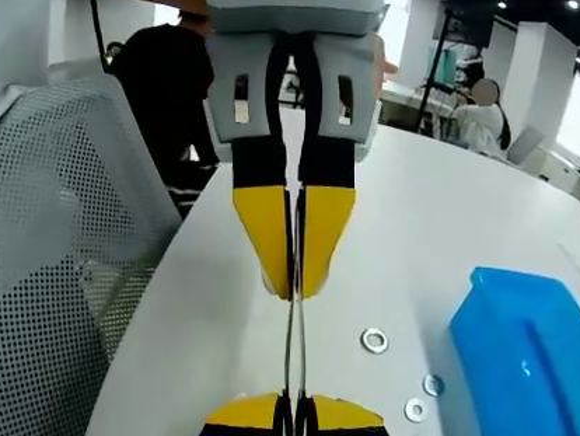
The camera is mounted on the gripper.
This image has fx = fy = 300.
camera-to-point (390, 21) distance (cm) = 323.6
point (250, 230) depth from viewpoint (cm) = 11.6
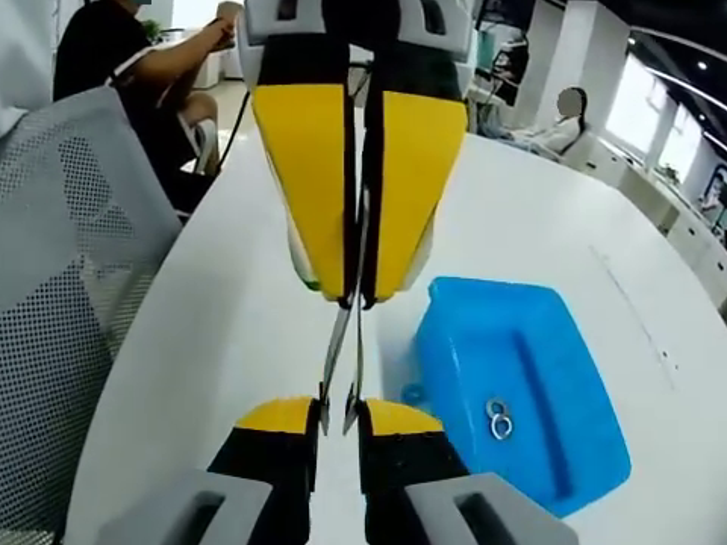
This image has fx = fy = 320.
camera-to-point (129, 133) distance (cm) = 20.0
point (252, 26) depth from viewpoint (cm) = 6.6
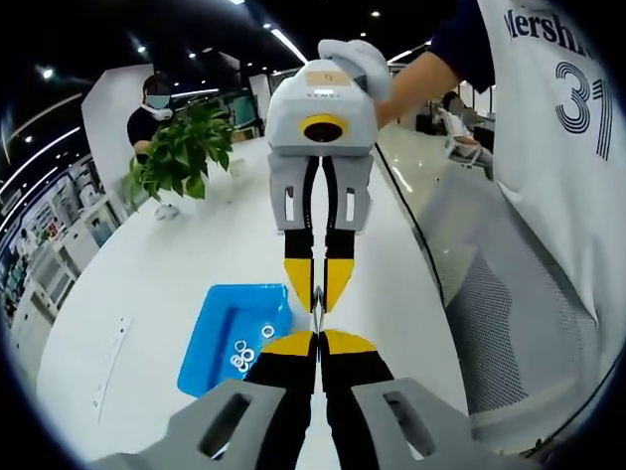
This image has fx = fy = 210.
camera-to-point (470, 255) distance (cm) = 27.4
point (234, 267) depth from viewpoint (cm) = 38.6
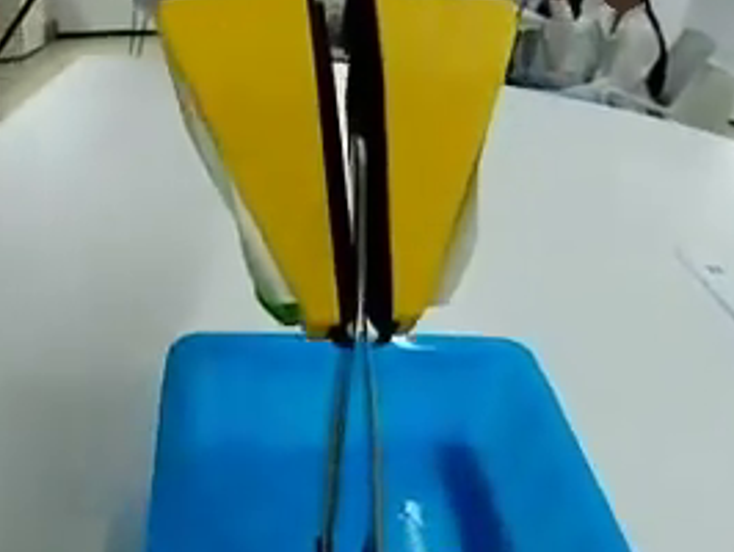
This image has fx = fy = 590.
camera-to-point (34, 249) distance (cm) = 29.8
point (216, 150) depth from viewpoint (cm) = 7.3
